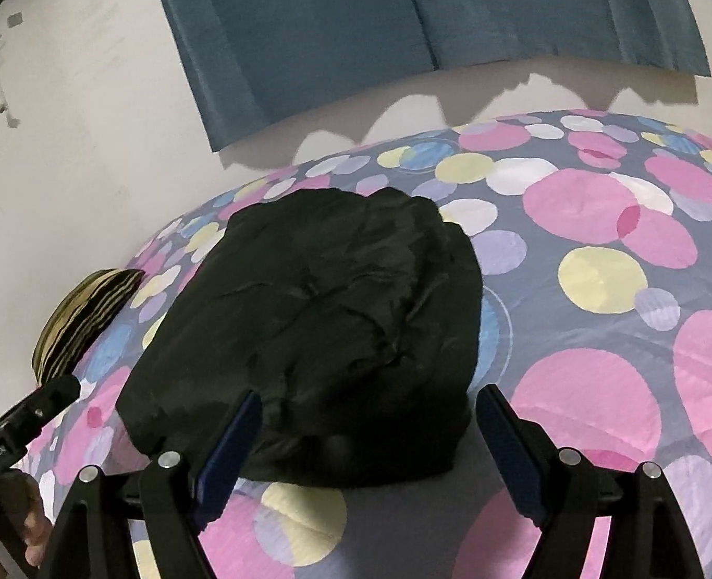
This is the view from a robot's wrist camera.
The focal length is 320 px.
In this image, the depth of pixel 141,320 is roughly 513 mm.
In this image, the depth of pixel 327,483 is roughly 183 mm.
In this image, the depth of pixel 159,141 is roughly 881 mm.
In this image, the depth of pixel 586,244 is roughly 276 mm.
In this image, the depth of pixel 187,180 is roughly 976 mm.
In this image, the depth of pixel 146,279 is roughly 672 mm.
